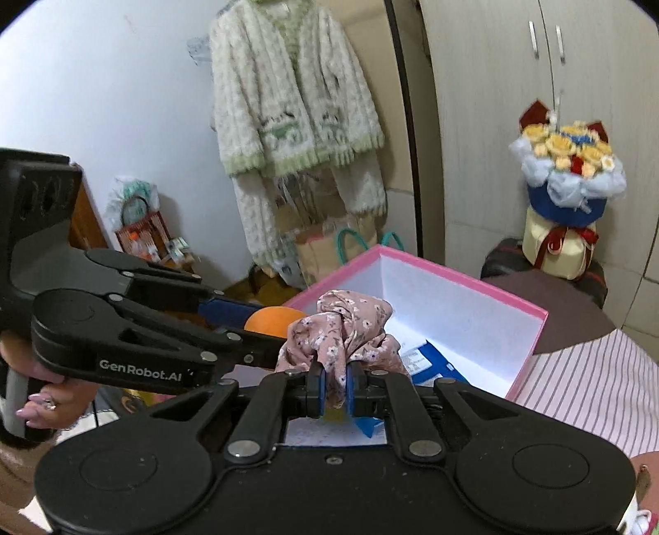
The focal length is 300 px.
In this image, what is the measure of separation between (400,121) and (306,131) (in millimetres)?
357

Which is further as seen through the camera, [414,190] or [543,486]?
[414,190]

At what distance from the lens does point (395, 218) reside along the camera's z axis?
123.1 cm

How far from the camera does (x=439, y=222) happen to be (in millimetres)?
1198

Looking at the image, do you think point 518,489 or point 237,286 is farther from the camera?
point 237,286

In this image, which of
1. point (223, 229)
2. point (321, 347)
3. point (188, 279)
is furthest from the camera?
point (223, 229)

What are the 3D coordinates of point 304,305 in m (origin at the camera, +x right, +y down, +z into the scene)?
(-0.027, 0.014, 0.299)

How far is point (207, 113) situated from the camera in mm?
1173

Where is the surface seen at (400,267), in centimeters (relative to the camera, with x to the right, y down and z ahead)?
(7.4, -2.6, 33.5)

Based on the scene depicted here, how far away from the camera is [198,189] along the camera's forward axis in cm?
130.8

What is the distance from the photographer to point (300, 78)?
78.6cm

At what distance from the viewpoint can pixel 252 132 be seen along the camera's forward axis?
76.5cm

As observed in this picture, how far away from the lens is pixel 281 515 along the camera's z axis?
4.0 cm

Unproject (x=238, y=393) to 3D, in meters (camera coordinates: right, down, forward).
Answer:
(-0.029, 0.031, 0.088)

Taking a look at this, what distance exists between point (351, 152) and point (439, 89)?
1.242 ft

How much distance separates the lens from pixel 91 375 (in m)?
0.08

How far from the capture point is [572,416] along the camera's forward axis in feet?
0.73

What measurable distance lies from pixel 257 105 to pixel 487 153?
0.67 metres

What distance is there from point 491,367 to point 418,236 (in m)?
0.57

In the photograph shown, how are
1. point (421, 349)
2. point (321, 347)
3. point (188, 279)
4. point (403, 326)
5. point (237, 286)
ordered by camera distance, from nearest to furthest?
point (321, 347), point (188, 279), point (421, 349), point (403, 326), point (237, 286)

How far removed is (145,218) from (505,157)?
1325 millimetres

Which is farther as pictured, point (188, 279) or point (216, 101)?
point (216, 101)

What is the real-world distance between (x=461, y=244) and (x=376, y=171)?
431 millimetres
